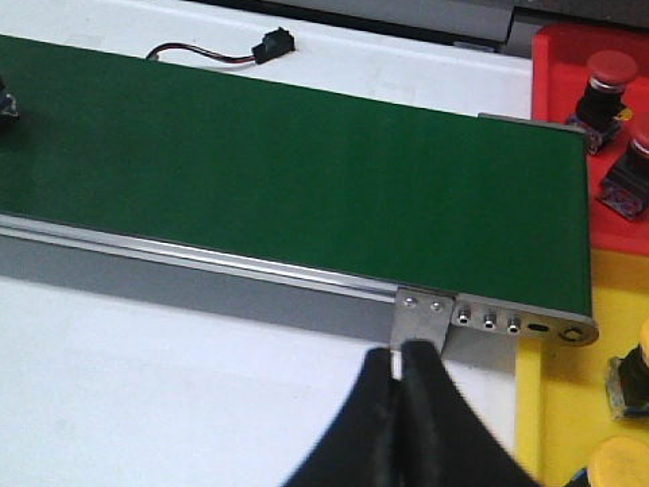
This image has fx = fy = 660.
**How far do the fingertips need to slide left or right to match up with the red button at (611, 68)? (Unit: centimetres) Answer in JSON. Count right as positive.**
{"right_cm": 15.5}

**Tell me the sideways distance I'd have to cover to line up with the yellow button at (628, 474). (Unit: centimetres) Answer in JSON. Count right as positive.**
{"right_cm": 10.3}

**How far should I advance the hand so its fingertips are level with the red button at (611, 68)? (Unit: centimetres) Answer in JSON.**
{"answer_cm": 40.5}

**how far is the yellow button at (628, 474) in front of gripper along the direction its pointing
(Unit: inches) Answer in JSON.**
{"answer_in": 5.9}

